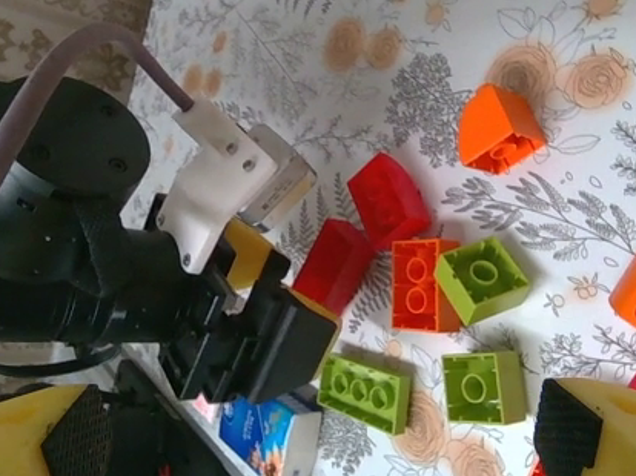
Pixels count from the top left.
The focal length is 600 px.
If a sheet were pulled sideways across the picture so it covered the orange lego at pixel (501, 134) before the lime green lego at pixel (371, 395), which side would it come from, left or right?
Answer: Right
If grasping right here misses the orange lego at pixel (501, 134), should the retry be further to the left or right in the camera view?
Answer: Right
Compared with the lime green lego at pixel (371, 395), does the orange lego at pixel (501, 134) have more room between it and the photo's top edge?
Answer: No
